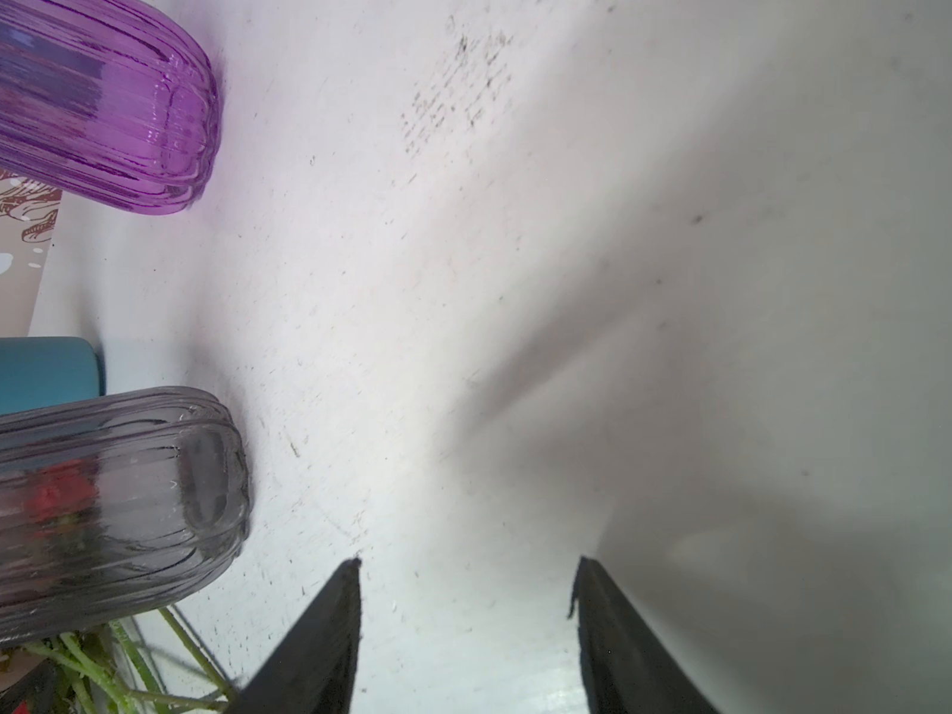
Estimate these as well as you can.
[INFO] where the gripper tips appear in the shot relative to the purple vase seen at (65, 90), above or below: Below.
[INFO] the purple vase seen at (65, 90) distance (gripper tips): 27.0 cm.
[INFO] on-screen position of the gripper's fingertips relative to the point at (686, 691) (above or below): Above.
